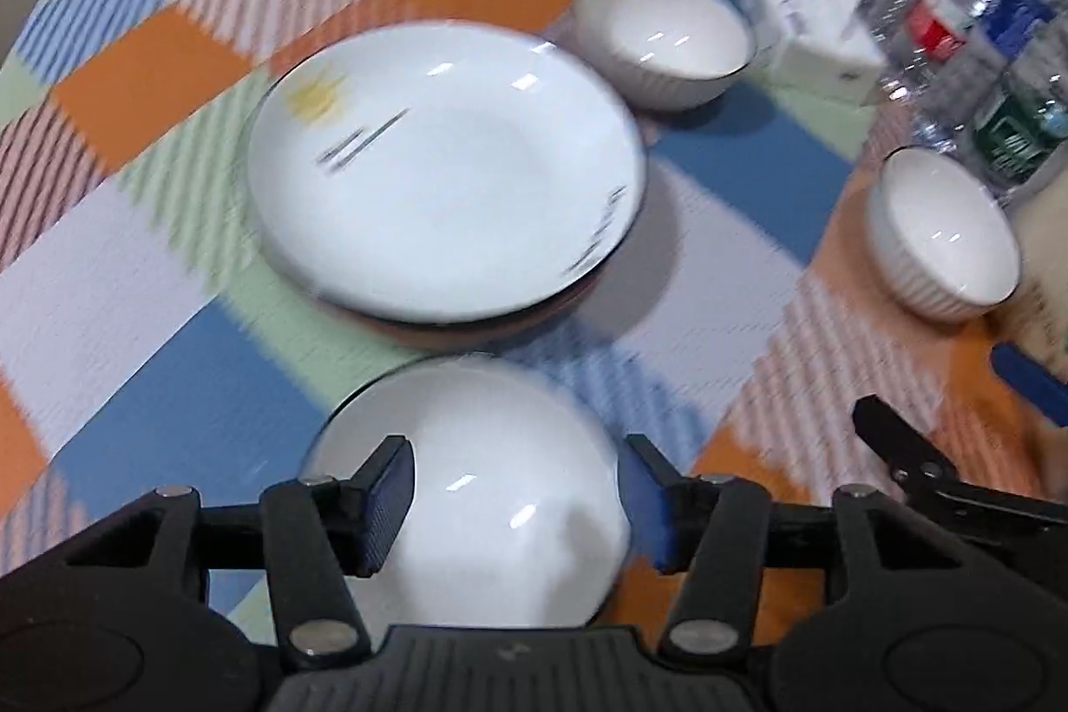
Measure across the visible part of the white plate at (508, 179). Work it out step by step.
True size ≈ 19.6 cm
Edges: (247, 173), (645, 173)
Size in the image = 645 - 247 = 398 px
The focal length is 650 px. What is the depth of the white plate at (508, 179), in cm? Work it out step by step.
Distance = focal length · true size / size in the image = 650 · 19.6 / 398 = 32.0 cm
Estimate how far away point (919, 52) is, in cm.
43.2
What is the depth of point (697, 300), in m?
0.35
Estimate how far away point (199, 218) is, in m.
0.33
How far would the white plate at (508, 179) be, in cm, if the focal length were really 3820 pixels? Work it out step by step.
Distance = focal length · true size / size in the image = 3820 · 19.6 / 398 = 188.1 cm
